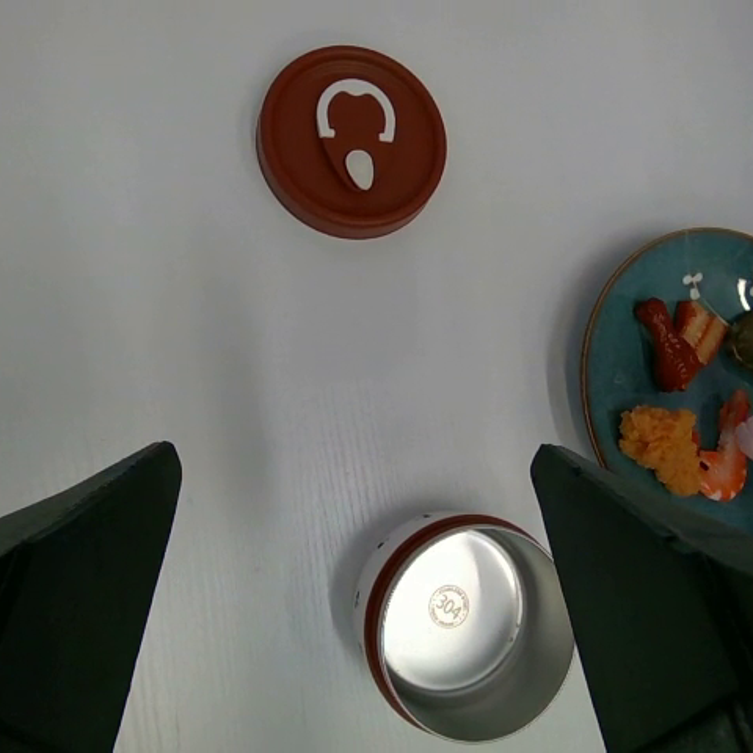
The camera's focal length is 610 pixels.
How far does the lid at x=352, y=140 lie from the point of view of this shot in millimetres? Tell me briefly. 360mm, roughly.
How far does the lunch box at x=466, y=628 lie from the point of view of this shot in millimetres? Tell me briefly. 362mm, roughly.
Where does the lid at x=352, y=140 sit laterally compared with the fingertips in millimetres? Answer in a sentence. That's 9mm left.
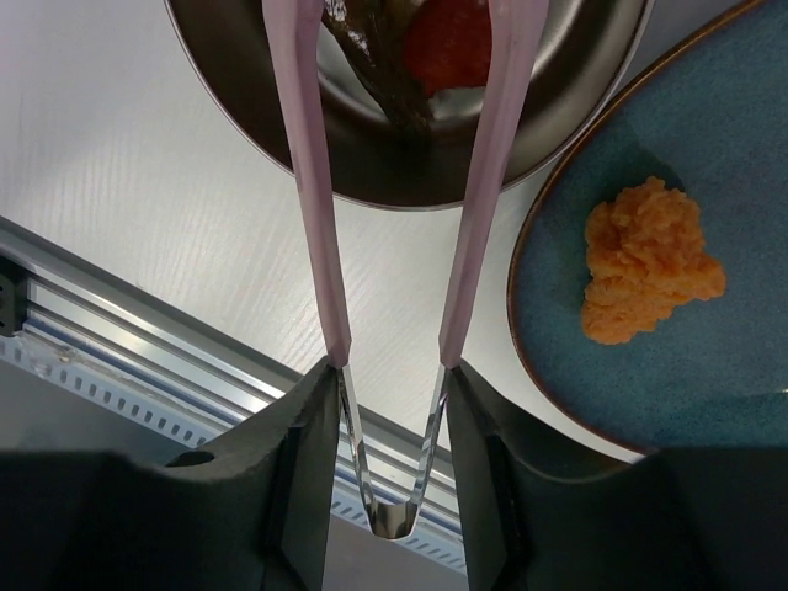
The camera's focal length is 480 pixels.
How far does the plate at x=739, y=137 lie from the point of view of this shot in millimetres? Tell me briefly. 149mm, roughly.
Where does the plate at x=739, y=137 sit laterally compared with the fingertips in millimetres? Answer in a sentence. That's 109mm right.
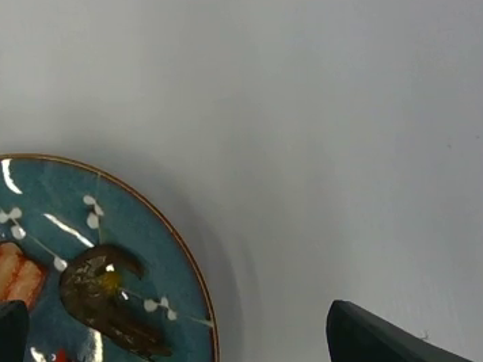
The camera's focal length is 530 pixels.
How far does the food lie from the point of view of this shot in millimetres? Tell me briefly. 288mm, roughly.
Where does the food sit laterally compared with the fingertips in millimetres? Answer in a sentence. That's 39mm left.
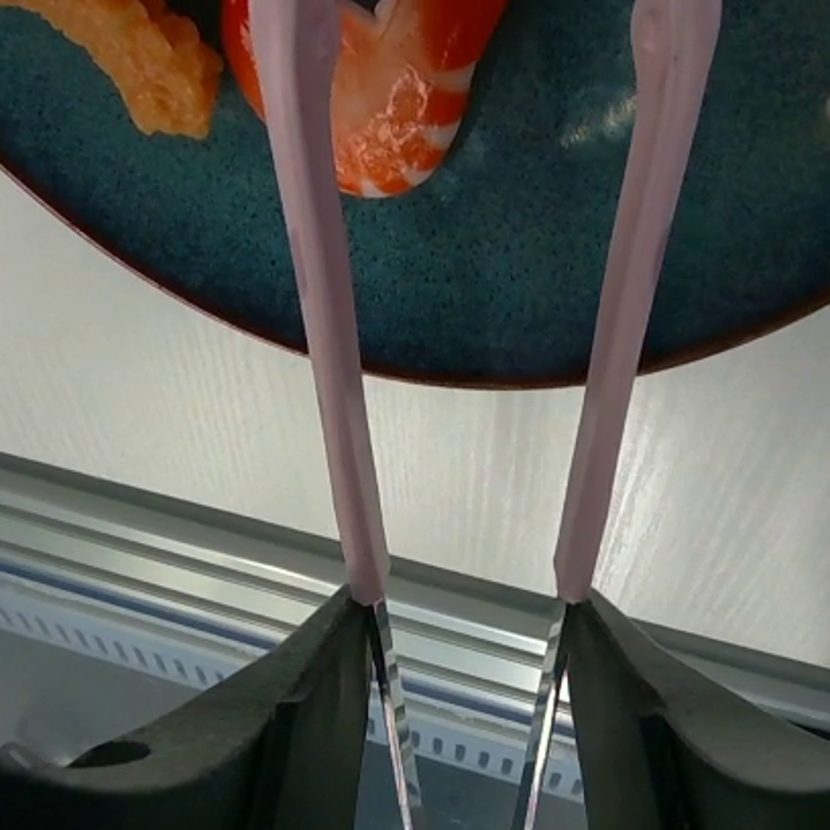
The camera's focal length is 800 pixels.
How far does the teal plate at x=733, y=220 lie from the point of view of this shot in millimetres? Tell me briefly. 136mm, roughly.
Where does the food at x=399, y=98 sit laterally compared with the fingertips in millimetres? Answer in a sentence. That's 12mm left.
